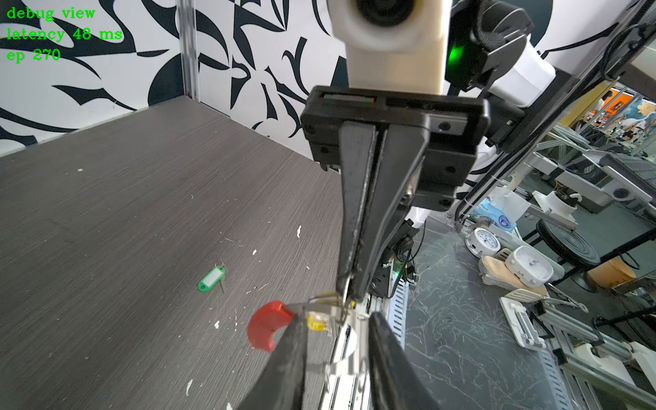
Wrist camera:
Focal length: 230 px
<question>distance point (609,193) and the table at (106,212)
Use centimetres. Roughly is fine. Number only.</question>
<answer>111</answer>
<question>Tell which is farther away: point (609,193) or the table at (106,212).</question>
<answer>point (609,193)</answer>
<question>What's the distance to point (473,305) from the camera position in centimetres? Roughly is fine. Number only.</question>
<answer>56</answer>
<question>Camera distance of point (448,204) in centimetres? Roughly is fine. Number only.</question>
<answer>15</answer>
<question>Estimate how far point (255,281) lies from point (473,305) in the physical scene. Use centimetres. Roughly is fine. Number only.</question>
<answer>51</answer>
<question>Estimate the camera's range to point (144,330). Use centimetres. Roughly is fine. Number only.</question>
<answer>33</answer>
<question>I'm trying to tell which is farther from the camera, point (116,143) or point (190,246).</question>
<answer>point (116,143)</answer>
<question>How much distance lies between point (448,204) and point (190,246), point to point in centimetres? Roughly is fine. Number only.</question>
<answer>46</answer>
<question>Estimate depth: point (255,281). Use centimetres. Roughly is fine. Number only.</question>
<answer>43</answer>
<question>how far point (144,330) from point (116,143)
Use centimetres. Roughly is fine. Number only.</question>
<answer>44</answer>
